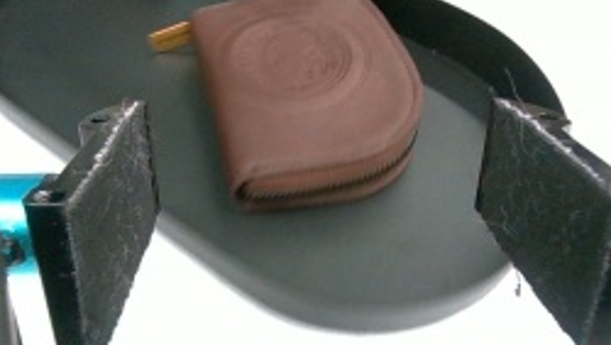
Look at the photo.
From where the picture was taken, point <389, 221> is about 21.1 cm away.
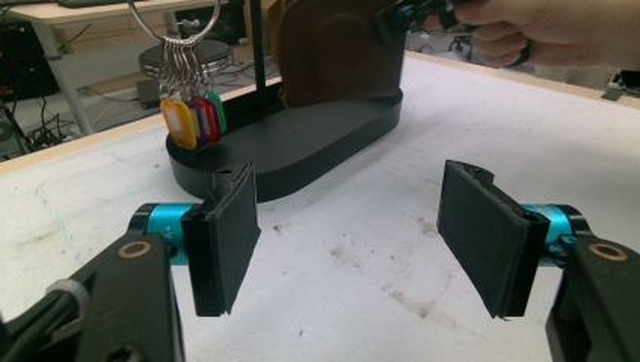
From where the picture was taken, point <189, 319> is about 19.2 cm away.
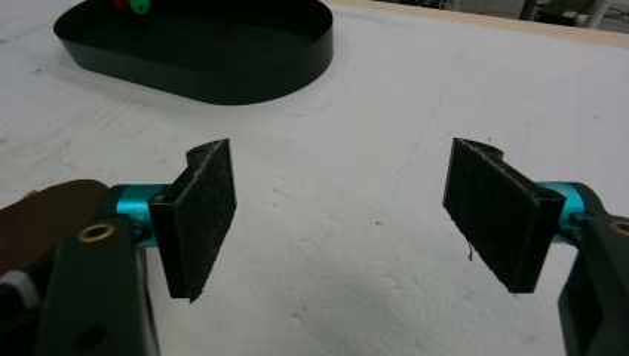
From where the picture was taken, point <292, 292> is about 15.0 cm away.
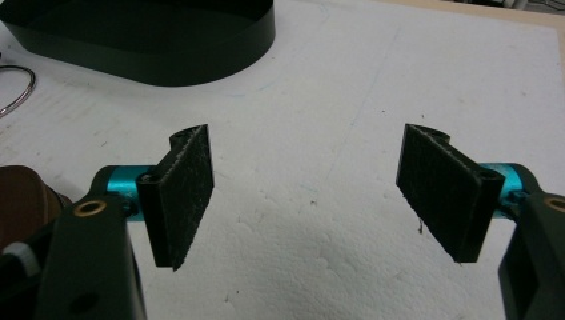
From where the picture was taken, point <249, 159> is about 17.9 cm away.
